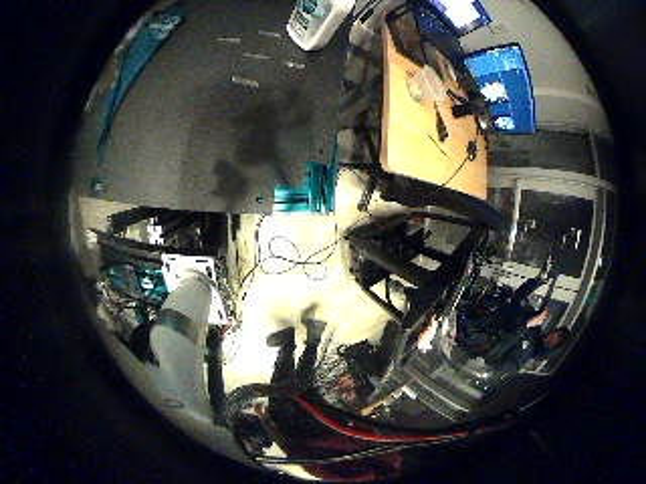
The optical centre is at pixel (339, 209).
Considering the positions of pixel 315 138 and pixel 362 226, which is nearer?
pixel 315 138

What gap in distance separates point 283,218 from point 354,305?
1.196 metres

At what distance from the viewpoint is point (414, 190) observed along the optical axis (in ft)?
1.959

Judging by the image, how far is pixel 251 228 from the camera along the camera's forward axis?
2.976 ft

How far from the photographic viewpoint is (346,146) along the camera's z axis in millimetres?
1145

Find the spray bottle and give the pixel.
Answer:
[317, 23]

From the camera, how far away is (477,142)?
2.157 ft

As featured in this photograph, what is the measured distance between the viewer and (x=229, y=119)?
0.580 ft

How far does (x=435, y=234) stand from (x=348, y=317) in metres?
1.530

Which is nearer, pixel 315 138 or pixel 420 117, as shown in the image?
pixel 315 138

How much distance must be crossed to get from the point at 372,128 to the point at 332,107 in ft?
3.628

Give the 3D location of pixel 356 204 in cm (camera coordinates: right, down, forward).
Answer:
(10.1, 0.6, 127.8)

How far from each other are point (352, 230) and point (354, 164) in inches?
21.95

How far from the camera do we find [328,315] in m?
1.282

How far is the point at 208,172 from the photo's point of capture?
17.4cm

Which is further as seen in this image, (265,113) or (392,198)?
(392,198)

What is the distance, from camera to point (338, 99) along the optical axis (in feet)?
0.852

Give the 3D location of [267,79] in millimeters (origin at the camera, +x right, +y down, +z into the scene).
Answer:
(-132, -213, 192)
